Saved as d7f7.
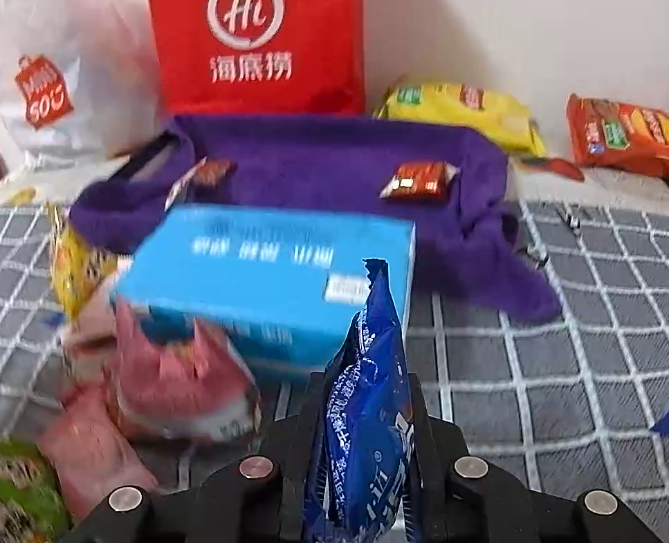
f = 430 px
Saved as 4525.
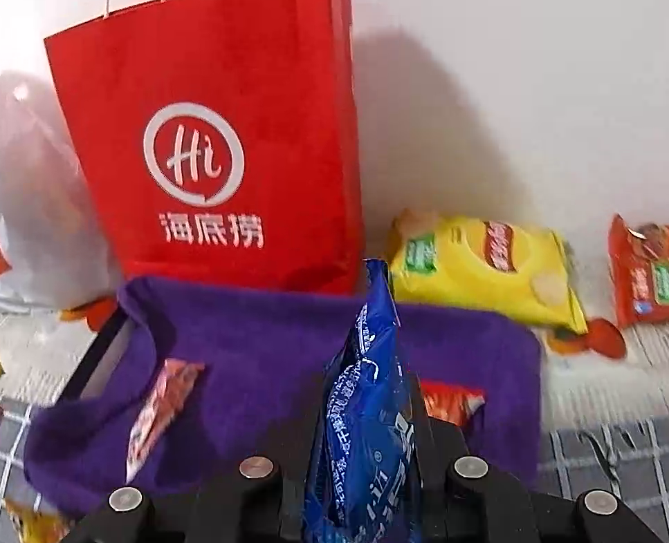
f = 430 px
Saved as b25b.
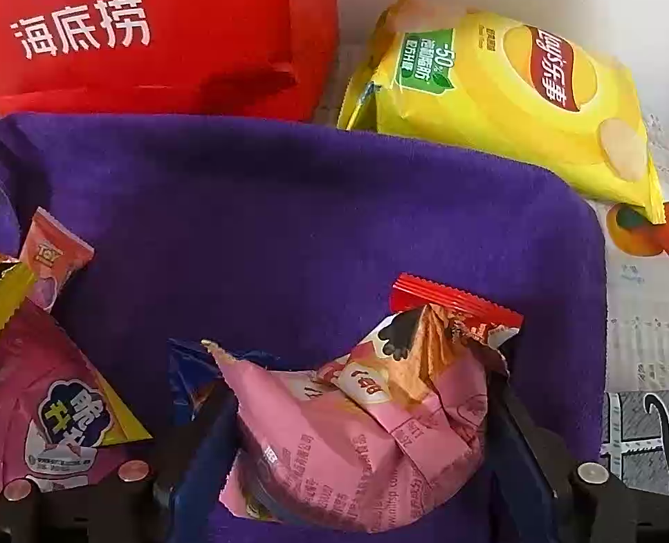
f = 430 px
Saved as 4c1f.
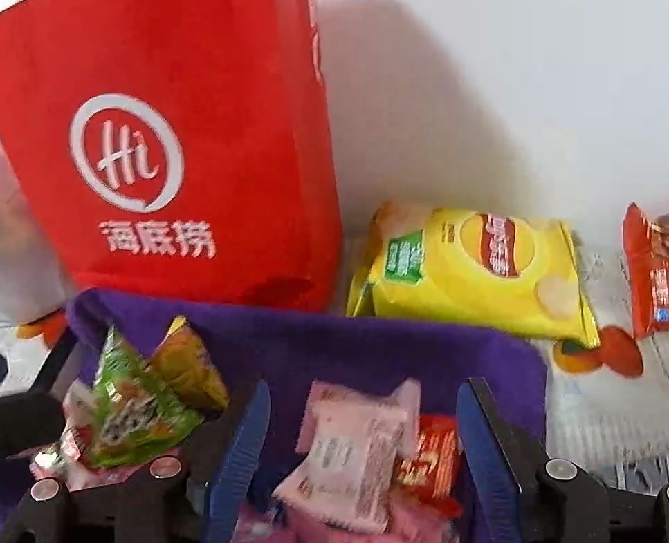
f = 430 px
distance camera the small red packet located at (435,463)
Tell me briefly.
About 21.2 cm.
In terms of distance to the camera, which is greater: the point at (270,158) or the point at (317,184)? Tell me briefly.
The point at (317,184), I'd say.
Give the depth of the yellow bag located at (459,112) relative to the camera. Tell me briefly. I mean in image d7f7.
Maybe 42.2 cm.
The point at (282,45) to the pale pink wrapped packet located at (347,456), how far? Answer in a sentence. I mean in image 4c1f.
They're about 19.7 cm apart.
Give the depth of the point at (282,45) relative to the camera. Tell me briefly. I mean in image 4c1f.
17.5 cm, roughly.
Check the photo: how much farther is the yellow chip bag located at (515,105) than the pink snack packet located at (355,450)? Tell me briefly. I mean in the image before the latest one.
Something like 9.4 cm.
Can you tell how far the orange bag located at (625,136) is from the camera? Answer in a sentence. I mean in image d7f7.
That's 40.0 cm.
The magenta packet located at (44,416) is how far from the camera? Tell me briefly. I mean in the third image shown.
Maybe 11.0 cm.
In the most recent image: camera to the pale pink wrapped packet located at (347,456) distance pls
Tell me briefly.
19.5 cm or so.
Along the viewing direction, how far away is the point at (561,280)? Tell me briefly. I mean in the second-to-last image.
Approximately 15.7 cm.
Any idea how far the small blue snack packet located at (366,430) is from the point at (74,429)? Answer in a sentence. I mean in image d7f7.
I'd say 18.1 cm.
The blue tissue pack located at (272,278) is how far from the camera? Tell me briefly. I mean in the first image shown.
Somewhere near 20.5 cm.
